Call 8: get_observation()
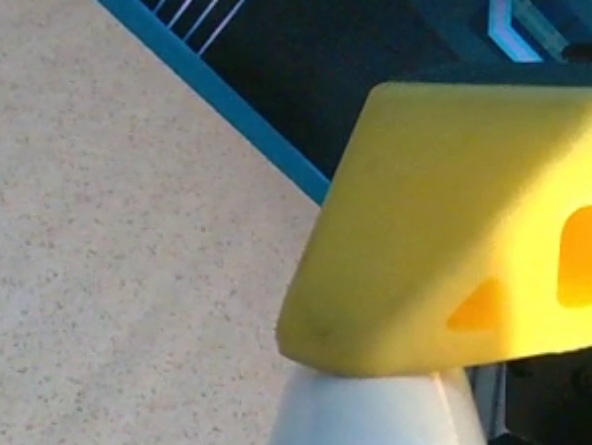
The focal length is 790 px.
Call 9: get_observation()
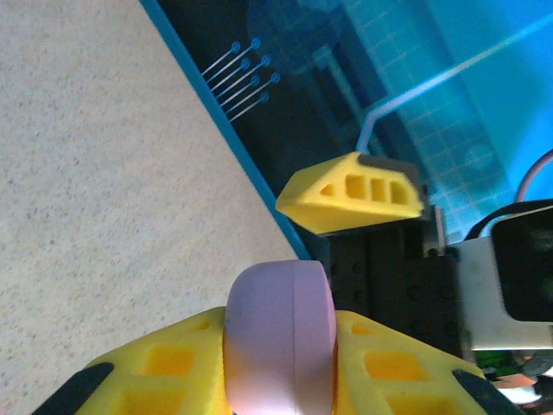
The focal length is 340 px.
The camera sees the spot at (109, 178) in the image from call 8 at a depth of 0.554 metres.
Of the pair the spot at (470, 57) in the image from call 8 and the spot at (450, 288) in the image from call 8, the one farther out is the spot at (470, 57) in the image from call 8.
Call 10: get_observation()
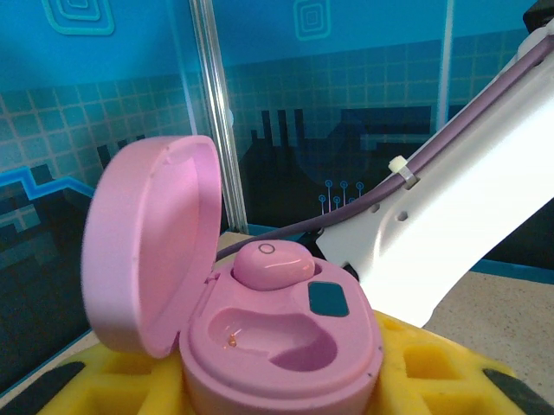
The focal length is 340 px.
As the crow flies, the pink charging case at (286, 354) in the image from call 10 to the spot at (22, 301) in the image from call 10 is 0.612 metres.
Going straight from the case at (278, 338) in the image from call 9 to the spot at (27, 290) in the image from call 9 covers 0.316 metres.
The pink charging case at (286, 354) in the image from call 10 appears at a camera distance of 0.063 metres.
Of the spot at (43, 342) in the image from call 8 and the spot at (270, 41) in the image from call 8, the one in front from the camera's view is the spot at (43, 342) in the image from call 8.
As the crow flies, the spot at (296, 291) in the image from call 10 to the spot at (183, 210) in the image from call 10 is 0.033 metres.
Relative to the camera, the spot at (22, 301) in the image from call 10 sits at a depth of 0.516 metres.
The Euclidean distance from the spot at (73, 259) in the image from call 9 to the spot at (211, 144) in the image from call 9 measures 0.335 metres.
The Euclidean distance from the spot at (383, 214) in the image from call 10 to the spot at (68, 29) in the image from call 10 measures 0.609 metres.
